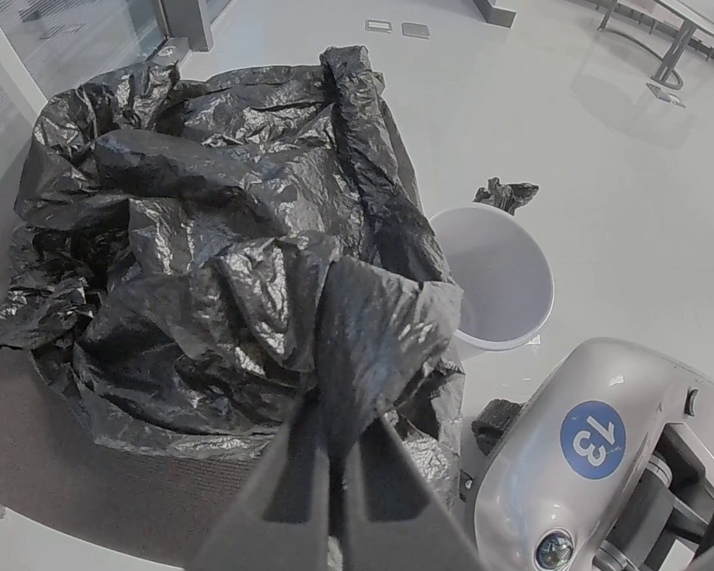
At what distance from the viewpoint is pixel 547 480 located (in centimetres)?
35.2

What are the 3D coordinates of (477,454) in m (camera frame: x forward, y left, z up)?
(0.568, -0.210, -0.299)

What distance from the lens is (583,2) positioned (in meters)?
1.801

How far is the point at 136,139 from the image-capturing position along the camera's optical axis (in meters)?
0.132

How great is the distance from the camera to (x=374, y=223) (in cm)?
19.0

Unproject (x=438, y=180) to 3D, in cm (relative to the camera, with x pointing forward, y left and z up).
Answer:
(84.3, -21.5, 26.4)

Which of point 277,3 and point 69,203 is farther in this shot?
point 277,3

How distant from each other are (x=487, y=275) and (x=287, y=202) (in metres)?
0.547

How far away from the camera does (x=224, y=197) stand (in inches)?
5.54

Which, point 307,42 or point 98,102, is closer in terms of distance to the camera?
point 98,102

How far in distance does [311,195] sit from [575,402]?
0.431m

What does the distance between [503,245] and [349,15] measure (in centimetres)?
135.5

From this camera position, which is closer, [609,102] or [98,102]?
[98,102]

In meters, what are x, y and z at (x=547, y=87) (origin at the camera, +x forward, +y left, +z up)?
(1.132, -0.799, 0.758)

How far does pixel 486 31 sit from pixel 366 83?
165.3cm

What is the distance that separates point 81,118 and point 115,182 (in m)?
0.063

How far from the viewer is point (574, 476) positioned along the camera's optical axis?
1.140 ft

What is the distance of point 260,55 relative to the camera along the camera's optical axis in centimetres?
101.6

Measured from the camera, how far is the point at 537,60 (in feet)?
4.023

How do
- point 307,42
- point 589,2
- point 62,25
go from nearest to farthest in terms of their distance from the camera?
point 62,25
point 307,42
point 589,2

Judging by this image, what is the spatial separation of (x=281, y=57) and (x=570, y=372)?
1244 millimetres

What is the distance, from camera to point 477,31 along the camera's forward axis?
1.288 meters

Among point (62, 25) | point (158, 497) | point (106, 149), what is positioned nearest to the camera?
point (106, 149)
